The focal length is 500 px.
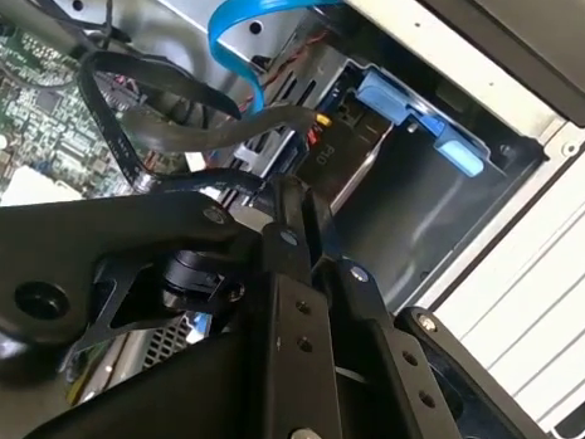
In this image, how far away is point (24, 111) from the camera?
0.287 m

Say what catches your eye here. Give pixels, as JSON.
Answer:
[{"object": "blue ribbon wire", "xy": [259, 1]}, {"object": "black cable", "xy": [189, 138]}]

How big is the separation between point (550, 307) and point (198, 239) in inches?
13.71

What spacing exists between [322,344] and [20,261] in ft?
0.167

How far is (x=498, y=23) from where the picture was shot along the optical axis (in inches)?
5.43

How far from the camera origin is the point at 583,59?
14.3 cm

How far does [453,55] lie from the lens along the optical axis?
0.141 metres

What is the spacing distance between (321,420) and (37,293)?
0.150ft

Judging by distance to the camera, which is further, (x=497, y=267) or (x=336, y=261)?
(x=497, y=267)

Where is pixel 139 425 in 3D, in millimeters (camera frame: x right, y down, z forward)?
(-20, 27, 65)

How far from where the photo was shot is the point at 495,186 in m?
0.171

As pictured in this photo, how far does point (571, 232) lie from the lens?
34.9 centimetres

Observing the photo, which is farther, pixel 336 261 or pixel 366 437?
pixel 336 261

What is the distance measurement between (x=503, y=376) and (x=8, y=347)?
40.9cm

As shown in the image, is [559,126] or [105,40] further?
[105,40]

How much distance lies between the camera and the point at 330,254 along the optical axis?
0.430 ft

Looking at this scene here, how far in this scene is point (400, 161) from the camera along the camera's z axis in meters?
0.250

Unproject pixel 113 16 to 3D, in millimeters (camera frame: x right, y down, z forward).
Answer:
(-100, -114, 277)
